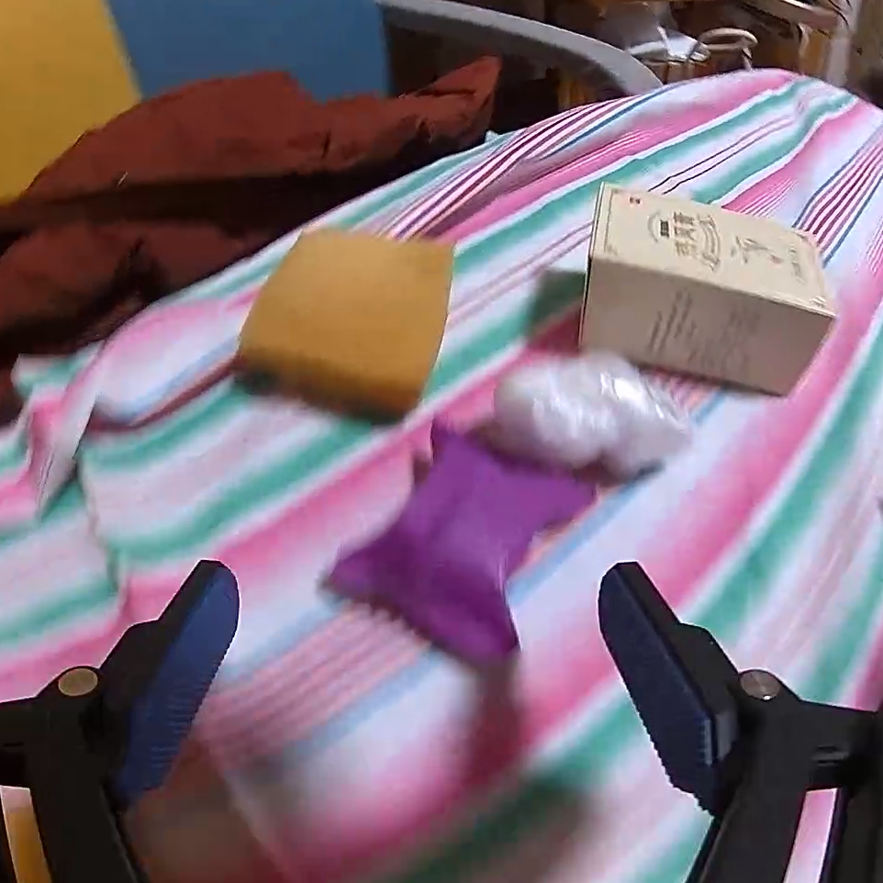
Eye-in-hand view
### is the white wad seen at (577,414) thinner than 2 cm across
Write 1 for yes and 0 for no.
0

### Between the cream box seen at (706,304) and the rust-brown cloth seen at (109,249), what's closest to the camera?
the cream box

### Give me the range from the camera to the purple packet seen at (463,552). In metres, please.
about 0.14 m

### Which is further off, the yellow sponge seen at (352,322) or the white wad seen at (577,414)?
the yellow sponge

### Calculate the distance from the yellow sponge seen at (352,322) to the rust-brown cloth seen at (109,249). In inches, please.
about 9 in

